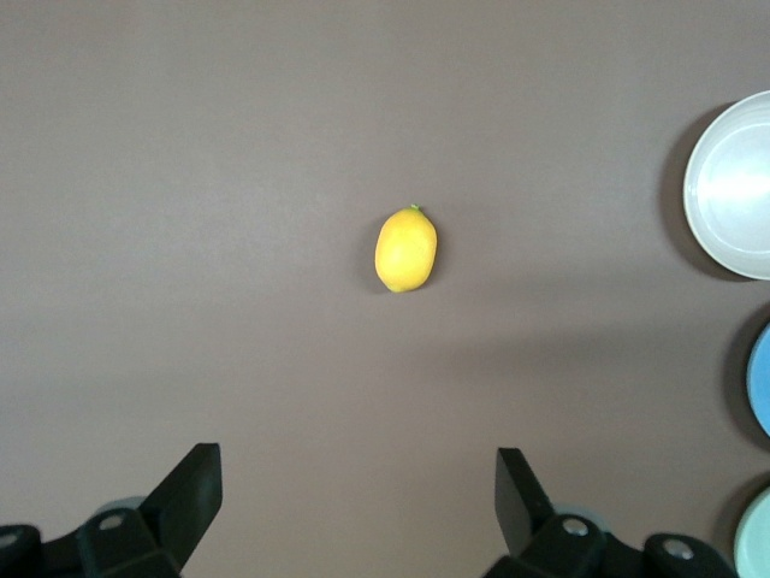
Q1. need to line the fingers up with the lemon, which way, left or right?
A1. The answer is right.

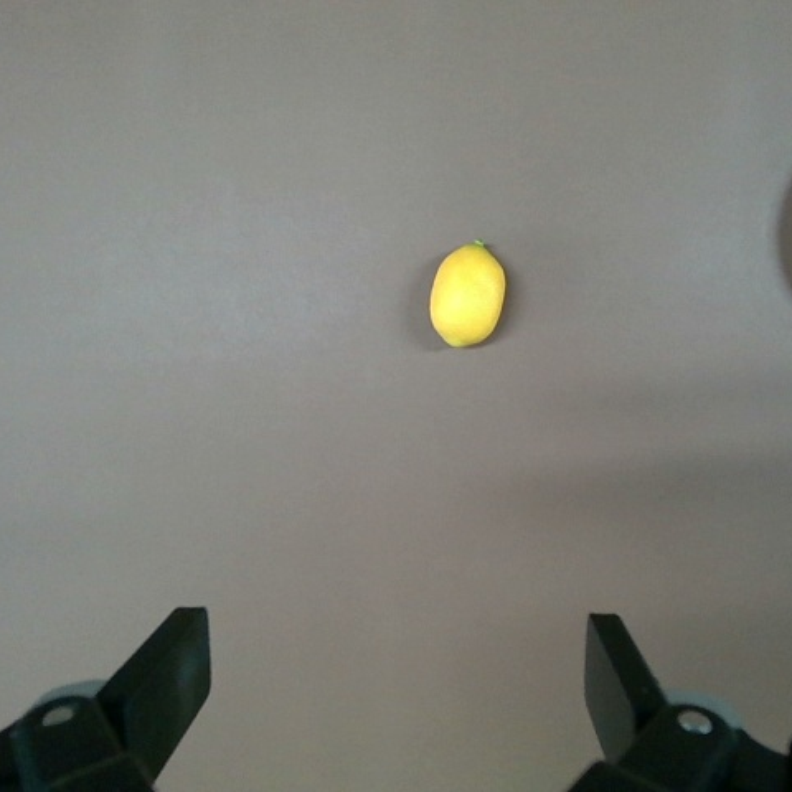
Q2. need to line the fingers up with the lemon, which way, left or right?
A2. The answer is right.

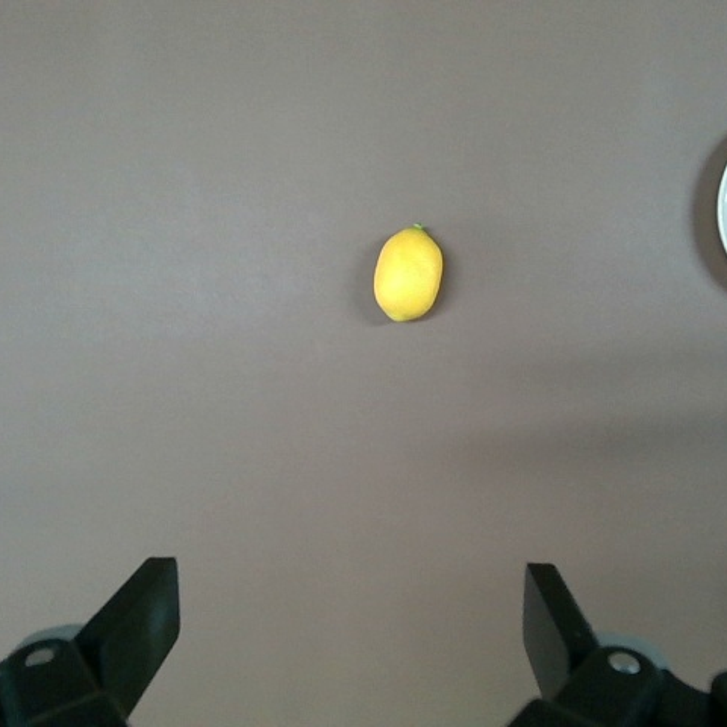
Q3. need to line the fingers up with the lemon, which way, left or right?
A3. The answer is right.

